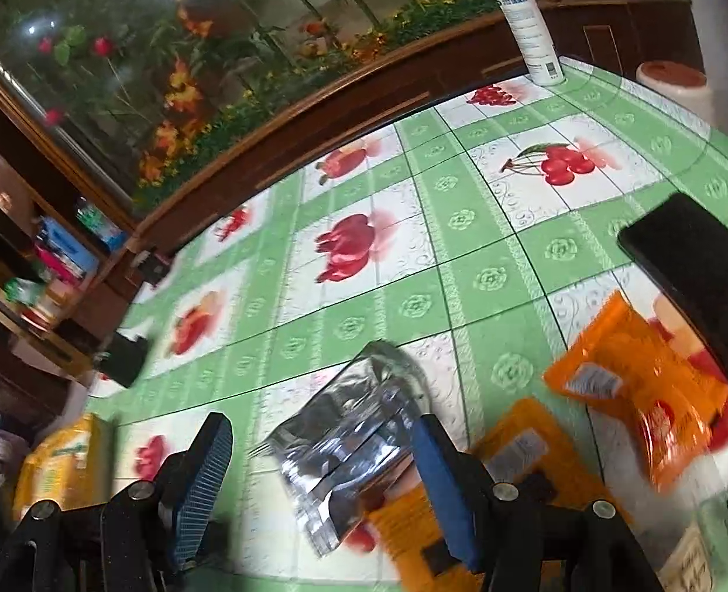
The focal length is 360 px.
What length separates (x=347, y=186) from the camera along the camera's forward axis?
406mm

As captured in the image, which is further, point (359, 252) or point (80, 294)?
point (80, 294)

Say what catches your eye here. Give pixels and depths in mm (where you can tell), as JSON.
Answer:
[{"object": "silver foil packet", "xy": [350, 448], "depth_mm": 152}, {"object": "black slab", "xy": [707, 302]}, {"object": "orange packet", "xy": [420, 542], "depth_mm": 122}, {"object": "white spray bottle", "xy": [525, 33]}]

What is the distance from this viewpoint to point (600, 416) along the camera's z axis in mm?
135

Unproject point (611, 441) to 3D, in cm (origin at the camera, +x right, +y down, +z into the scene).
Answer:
(11.4, 6.1, 12.4)

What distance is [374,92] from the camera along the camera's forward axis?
1007 mm

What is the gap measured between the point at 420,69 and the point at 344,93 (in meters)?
0.254

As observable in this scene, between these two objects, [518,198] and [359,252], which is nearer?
[518,198]

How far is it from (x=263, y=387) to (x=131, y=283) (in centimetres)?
141.0

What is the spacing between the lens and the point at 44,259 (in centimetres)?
141.2

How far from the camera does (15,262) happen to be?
136.7 centimetres

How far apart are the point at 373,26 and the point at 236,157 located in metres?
0.647

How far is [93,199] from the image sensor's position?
112.7 centimetres

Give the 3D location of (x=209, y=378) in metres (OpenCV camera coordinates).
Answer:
(-0.141, 0.075, 0.300)

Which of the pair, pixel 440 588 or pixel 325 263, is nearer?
pixel 440 588

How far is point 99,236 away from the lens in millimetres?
1261

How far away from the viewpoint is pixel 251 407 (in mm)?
250

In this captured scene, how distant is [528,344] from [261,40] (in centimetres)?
120.8
